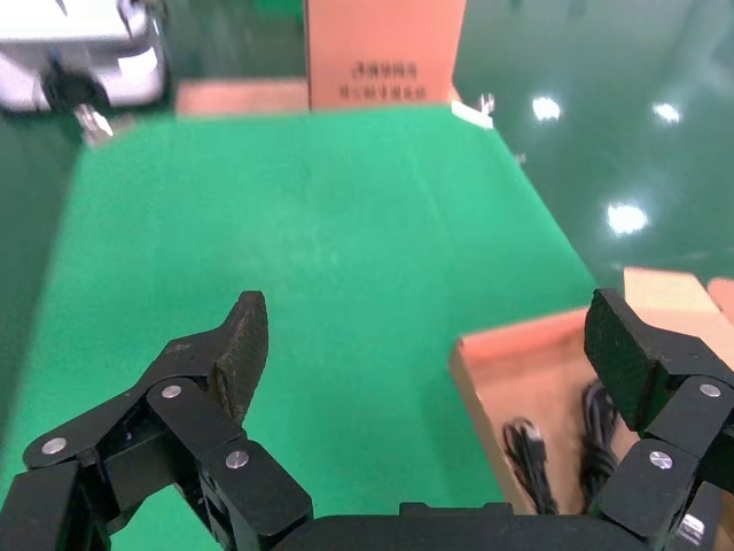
I need to know: is the point at (342, 152) nearer the camera than the point at (147, 234) is? True or false?
false

At which pixel can you see any box, and how far away, in centimetres? Write "None" for anything that's not in the picture.
(476, 386), 44.3 cm

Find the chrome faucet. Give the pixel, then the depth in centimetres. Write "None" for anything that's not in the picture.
None

I need to know: is the tall cardboard carton nearer the camera than the point at (282, 361) is? True or false? Write "None" for anything that's not in the picture.
false

i need the depth for the point at (252, 106)
207.0 cm

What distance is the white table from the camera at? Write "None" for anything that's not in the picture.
None

